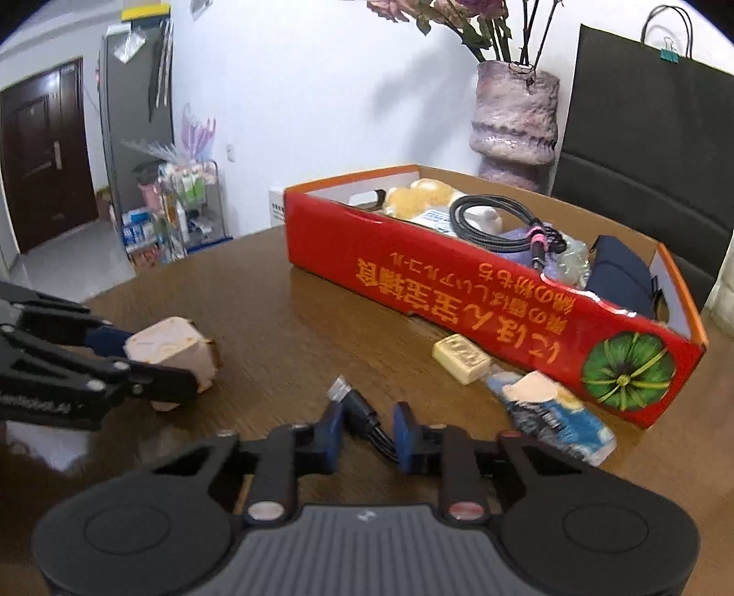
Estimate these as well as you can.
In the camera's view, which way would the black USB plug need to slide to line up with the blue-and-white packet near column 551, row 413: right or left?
right
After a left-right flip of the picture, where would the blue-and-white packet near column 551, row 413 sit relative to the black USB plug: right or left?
left
